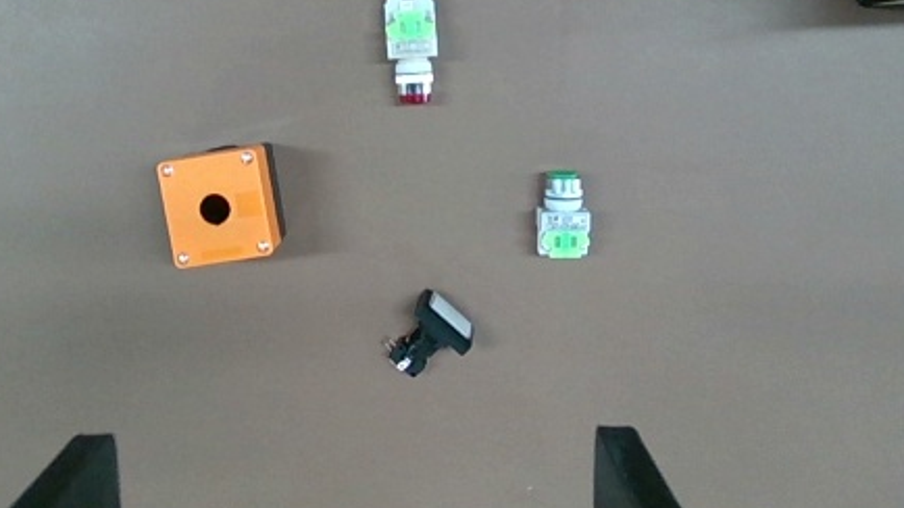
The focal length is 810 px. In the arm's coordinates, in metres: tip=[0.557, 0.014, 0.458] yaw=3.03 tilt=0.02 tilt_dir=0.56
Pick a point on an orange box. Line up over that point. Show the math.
Orange box: at (221, 207)
Going straight down, the gripper lands at: (409, 164)
Gap right in the picture ≈ -0.133 m
Gap up in the picture ≈ -0.022 m
Picture right, in the arm's axes = (cos(yaw), sin(yaw)) = (cos(3.03), sin(3.03)) = (-0.994, 0.111)
Picture up, in the arm's axes = (-sin(yaw), cos(yaw)) = (-0.111, -0.994)
Move = gap right × picture right + gap up × picture up = -0.133 × (-0.994, 0.111) + (-0.022) × (-0.111, -0.994) = (0.135, 0.007) m
Target = tip + move = (0.557, 0.014) + (0.135, 0.007) = (0.692, 0.021) m
Length of the move = √(0.135² + 0.007²) = 0.135 m
Already lined up (within 0.02 m)? 0.135 ≥ 0.02, so no
